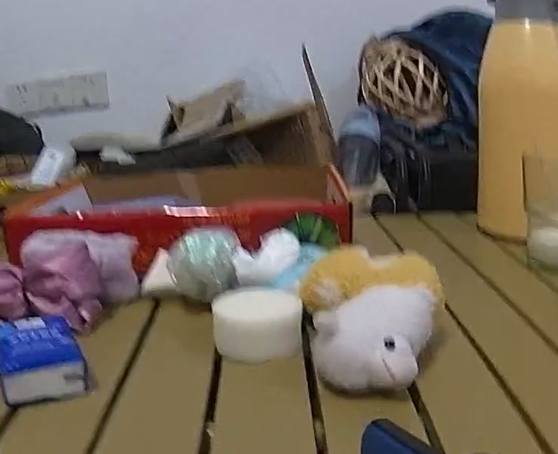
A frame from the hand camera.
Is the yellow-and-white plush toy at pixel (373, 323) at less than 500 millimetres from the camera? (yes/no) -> Yes.
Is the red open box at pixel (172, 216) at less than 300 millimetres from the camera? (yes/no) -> No.
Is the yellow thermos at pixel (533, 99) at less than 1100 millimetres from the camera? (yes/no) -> Yes.
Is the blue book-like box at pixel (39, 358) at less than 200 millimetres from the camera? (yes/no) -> No.
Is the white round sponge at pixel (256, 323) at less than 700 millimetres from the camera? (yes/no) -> Yes.
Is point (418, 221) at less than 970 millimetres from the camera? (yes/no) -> Yes.
